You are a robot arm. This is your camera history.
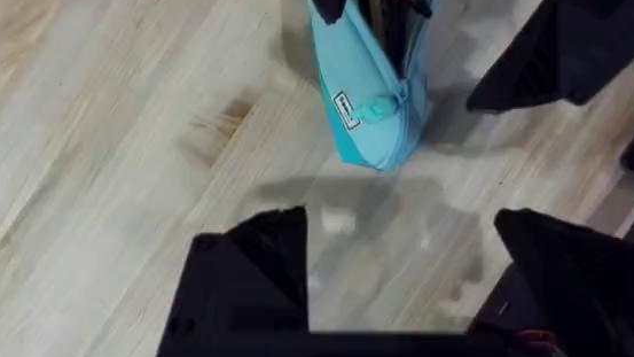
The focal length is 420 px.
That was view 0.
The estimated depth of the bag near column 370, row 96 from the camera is 13.0 inches.
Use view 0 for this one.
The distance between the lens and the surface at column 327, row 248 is 15.7 inches.
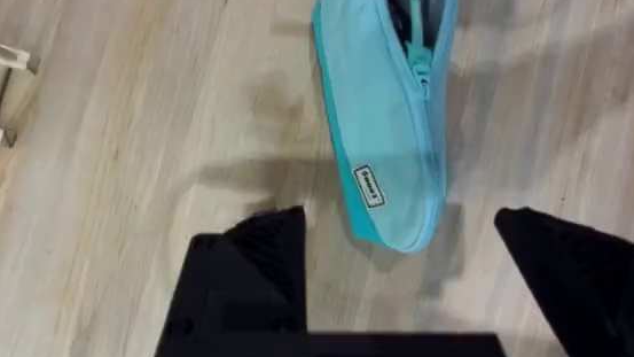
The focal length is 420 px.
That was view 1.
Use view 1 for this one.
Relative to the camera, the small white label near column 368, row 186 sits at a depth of 12.6 inches.
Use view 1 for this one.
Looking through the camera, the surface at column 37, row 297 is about 13.8 inches away.
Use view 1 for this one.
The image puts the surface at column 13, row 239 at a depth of 13.9 inches.
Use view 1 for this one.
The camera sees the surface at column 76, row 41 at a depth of 14.4 inches.
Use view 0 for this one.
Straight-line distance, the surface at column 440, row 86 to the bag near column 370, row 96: 4.4 inches.
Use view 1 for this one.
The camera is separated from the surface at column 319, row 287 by 14.0 inches.
